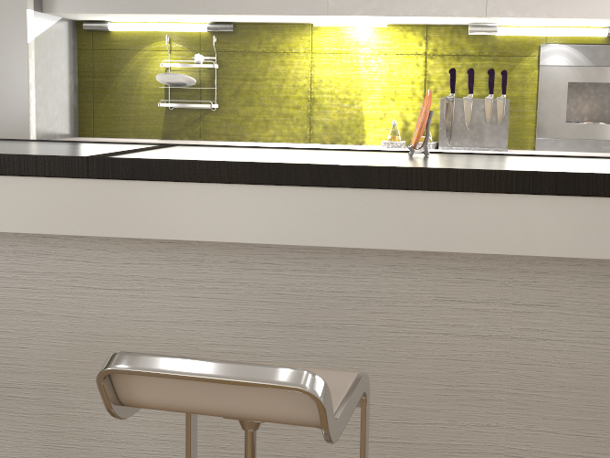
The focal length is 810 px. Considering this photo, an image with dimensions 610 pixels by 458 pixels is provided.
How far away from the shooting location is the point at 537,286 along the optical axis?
206 cm

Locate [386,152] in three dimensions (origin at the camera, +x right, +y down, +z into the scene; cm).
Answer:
(25, -24, 249)

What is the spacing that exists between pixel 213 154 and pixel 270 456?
84 cm

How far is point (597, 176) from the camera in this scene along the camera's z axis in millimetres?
1795

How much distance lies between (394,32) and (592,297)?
6.22ft

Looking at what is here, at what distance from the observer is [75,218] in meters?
2.02

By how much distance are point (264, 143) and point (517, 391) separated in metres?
1.88

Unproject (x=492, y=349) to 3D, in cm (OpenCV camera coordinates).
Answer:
(49, 31, 211)

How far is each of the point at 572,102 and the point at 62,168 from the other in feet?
7.71

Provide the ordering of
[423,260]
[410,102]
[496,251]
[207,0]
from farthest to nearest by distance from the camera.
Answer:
[410,102] > [207,0] > [423,260] > [496,251]

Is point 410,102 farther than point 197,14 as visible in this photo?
Yes

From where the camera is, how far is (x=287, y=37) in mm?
3669

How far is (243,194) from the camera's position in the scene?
194cm

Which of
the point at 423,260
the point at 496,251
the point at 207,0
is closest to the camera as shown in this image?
the point at 496,251

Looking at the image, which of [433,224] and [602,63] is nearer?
[433,224]

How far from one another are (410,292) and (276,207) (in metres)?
0.45

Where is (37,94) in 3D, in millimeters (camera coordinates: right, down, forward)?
(-1143, -576, 3494)

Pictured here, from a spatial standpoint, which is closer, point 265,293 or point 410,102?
point 265,293

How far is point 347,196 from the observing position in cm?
190

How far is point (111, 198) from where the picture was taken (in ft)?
6.55

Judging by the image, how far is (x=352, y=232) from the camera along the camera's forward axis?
1.91 meters

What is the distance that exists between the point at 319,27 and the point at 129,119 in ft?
3.28

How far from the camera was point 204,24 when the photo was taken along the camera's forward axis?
3695 mm
